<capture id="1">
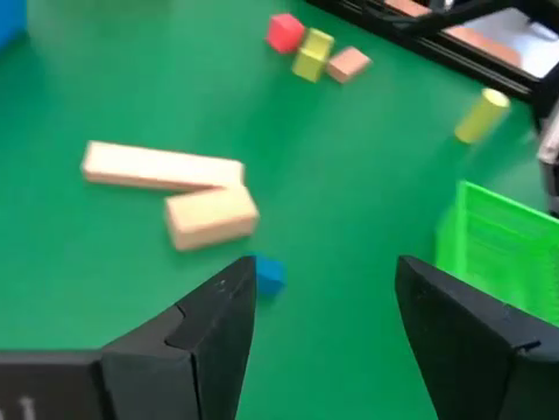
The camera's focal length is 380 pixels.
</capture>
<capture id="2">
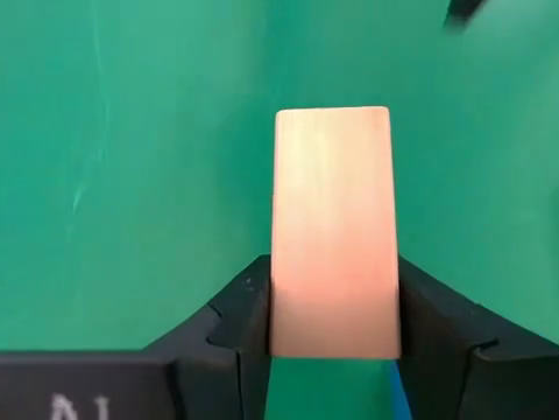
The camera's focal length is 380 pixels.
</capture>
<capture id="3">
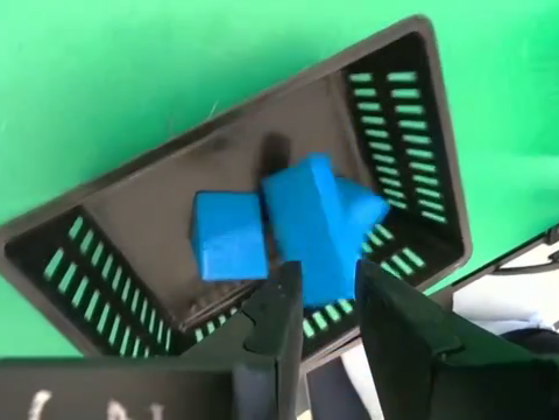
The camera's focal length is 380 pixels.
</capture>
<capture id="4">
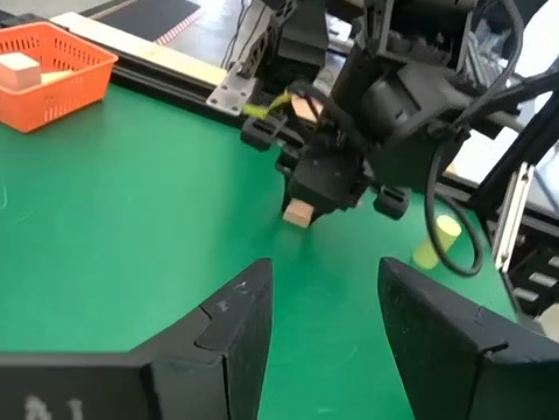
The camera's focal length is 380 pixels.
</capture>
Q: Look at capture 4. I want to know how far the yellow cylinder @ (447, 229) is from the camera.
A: Approximately 41.3 centimetres
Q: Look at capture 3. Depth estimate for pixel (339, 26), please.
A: Approximately 16.6 centimetres
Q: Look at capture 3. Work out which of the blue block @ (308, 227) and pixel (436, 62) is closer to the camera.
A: Pixel (436, 62)
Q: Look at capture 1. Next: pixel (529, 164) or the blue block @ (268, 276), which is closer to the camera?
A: The blue block @ (268, 276)
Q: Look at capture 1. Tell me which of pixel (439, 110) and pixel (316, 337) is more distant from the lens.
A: Pixel (439, 110)
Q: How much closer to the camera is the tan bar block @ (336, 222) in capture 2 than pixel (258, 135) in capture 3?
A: 8.6 centimetres
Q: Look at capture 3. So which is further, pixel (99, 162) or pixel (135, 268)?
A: Pixel (135, 268)
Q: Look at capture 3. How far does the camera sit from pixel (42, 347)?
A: Approximately 17.7 centimetres
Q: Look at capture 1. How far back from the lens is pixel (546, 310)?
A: Approximately 30.3 centimetres
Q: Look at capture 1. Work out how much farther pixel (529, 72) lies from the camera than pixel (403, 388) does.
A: Approximately 32.2 centimetres
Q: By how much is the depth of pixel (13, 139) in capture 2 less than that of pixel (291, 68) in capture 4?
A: 35.8 centimetres
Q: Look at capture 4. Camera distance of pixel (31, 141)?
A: Approximately 40.6 centimetres
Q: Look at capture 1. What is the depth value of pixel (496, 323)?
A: Approximately 6.5 centimetres
